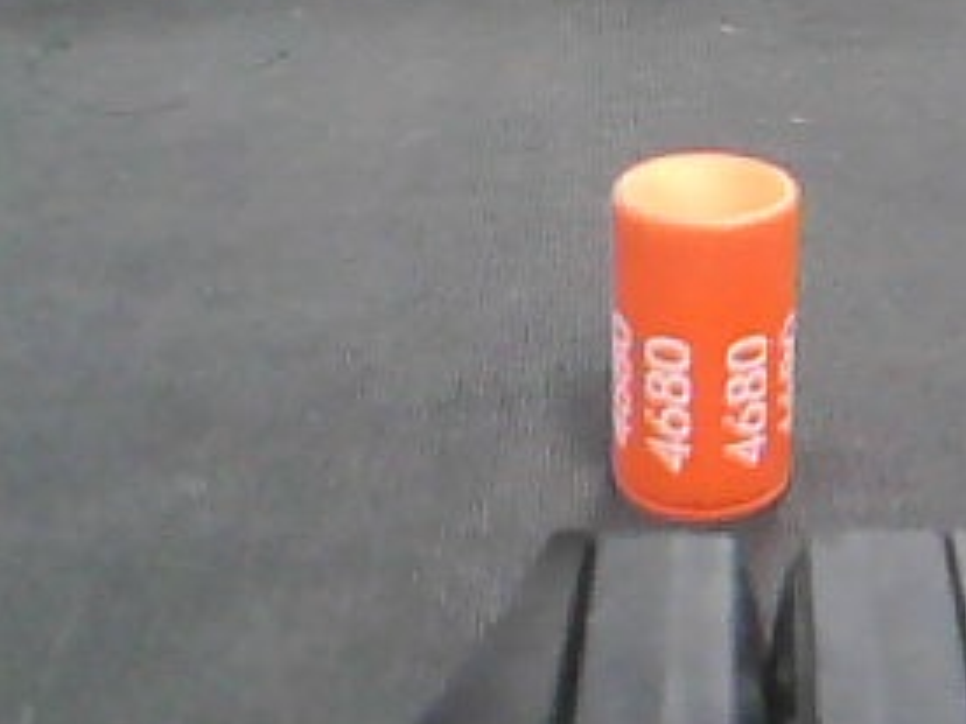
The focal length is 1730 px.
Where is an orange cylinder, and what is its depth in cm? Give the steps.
Location: (701, 222)
Opposite edges: (614, 335), (792, 335)
Span in the image = 792 - 614 = 178 px
Actual span ~ 4.2 cm
Distance = focal length * actual span / span in the image = 1730 * 4.2 / 178 = 40.8 cm
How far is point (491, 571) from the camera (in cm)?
39.8
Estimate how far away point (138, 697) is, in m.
0.358
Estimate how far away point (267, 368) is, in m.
0.486
